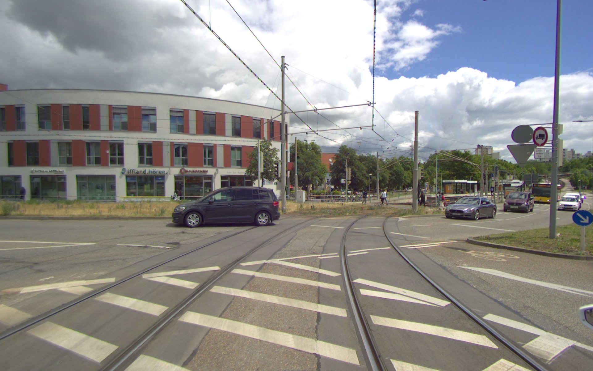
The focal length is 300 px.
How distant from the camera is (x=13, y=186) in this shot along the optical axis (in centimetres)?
3581

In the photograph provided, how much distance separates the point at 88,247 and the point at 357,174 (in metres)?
44.8

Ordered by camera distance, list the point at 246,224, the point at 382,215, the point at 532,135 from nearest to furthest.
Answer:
the point at 532,135 < the point at 246,224 < the point at 382,215

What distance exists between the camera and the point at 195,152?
38.8 meters

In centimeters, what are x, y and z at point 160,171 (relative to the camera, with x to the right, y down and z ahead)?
(-1692, -189, 3719)

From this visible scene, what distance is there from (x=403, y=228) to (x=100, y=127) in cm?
3663

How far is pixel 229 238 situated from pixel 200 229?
2.78m

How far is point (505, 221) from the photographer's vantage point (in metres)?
18.1

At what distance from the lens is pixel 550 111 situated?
366 inches

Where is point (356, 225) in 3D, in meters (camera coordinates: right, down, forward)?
(2.58, 1.64, 13.67)

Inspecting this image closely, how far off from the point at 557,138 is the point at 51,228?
58.0ft

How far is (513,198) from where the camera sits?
28.6 m

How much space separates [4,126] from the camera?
117 feet

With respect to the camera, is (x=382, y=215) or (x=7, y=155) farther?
(x=7, y=155)

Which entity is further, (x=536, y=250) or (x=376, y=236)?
(x=376, y=236)

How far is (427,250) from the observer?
820 centimetres

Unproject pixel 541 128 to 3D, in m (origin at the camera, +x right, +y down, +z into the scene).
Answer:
(7.35, -1.73, 9.23)

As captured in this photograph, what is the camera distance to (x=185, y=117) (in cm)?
3818

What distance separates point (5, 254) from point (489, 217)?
79.9 ft

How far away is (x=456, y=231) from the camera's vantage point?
12674 millimetres

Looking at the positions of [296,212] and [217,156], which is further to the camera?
[217,156]

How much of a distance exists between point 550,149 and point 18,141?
1899 inches

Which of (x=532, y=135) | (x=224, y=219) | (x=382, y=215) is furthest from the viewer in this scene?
(x=382, y=215)
